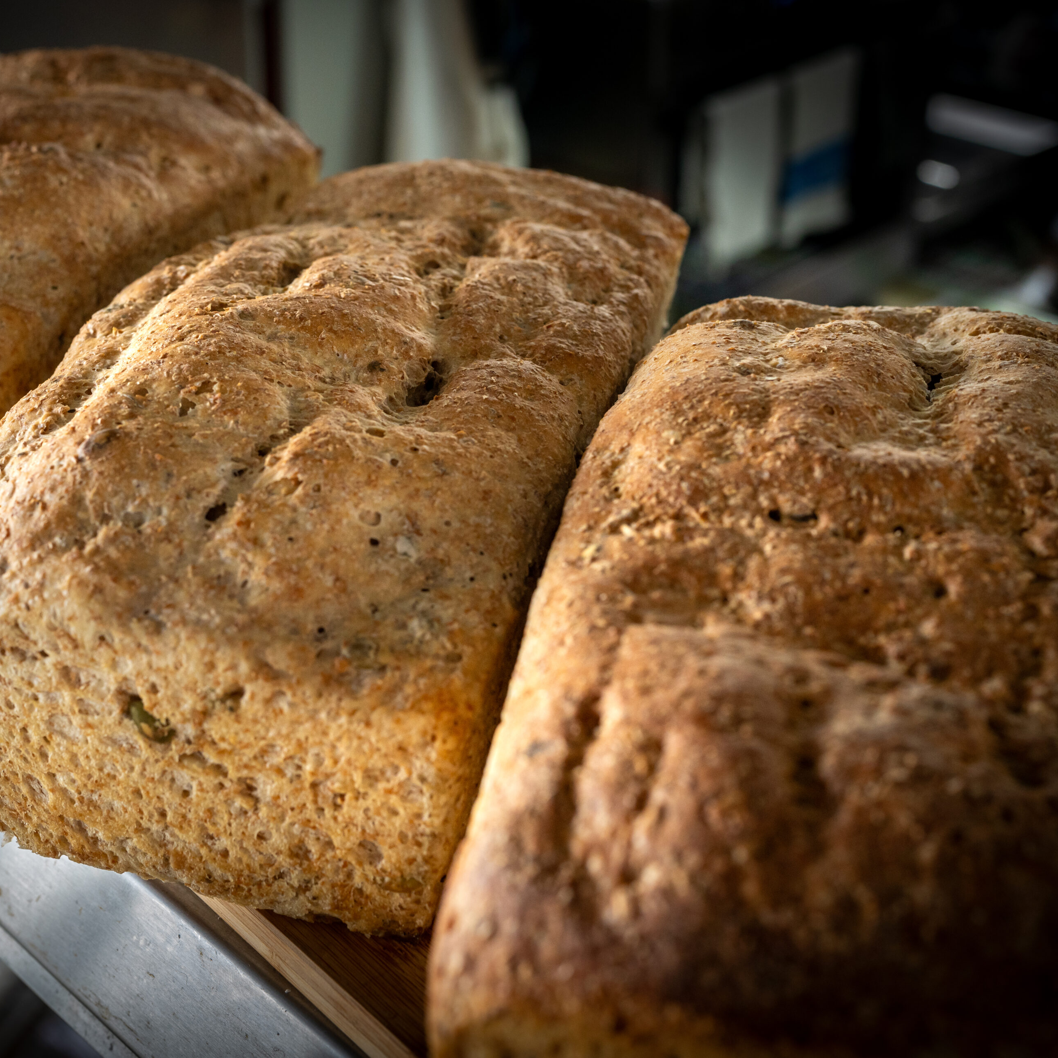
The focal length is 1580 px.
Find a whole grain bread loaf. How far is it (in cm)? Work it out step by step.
Position in the image: (287, 535)
Opposite edges: (39, 848), (567, 182)
Apparent size = √((567 - 39)² + (848 - 182)²) = 850 px
Real size ≈ 20.4 cm
Depth = focal length × real size / apparent size = 1580 × 20.4 / 850 = 37.9 cm
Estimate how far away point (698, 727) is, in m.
0.315
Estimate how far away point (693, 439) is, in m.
0.371
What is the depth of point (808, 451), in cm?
35.9
